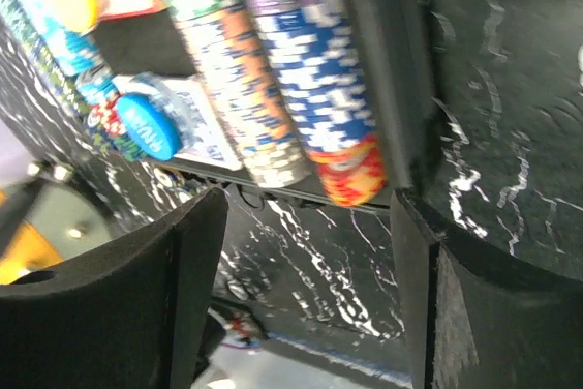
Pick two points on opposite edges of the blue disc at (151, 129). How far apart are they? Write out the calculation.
Real size ≈ 4.9 cm
Edges: (119, 98), (175, 153)
Apparent size = √((175 - 119)² + (153 - 98)²) = 78 px
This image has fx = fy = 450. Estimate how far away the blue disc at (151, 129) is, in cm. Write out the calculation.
Distance = focal length × real size / apparent size = 450 × 4.9 / 78 = 28.3 cm
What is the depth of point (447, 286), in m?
0.077
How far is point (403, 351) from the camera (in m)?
0.451
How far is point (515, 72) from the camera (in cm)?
21.3
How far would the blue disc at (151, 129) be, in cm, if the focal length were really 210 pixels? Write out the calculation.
Distance = focal length × real size / apparent size = 210 × 4.9 / 78 = 13.2 cm
